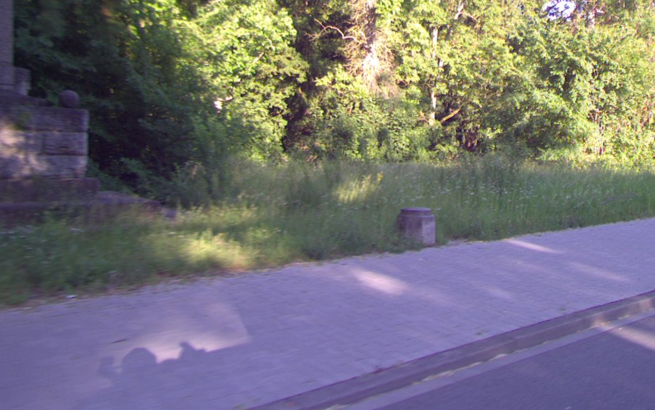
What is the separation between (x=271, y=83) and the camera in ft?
142

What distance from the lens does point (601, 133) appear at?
97.3 ft

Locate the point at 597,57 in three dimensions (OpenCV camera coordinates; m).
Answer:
(14.90, -7.80, 31.23)

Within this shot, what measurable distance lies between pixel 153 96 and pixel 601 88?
81.1 feet

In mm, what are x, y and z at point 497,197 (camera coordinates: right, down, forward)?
(3385, -127, 11653)

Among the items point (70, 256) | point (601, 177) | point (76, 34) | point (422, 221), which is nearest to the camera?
point (70, 256)

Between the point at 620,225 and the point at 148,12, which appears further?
the point at 148,12

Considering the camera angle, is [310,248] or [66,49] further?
[66,49]

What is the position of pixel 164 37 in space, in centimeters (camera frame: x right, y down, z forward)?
(-358, -358, 1352)

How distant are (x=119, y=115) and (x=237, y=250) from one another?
29.8 ft

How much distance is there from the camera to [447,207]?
1053 centimetres

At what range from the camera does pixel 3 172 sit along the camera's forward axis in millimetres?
9729

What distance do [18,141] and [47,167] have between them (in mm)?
770

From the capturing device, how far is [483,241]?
9406mm

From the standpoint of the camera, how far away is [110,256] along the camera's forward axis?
22.2 ft

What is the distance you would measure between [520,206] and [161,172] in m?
8.04

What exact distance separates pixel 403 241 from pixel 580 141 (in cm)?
2567

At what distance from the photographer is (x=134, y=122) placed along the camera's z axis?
13.6m

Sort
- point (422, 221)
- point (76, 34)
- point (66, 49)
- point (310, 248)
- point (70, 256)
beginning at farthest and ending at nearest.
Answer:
point (76, 34)
point (66, 49)
point (422, 221)
point (310, 248)
point (70, 256)

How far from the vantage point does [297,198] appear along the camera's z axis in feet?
31.0

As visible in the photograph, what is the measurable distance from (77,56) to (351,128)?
1685 cm

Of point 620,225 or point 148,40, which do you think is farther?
point 148,40

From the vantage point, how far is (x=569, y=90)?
103ft
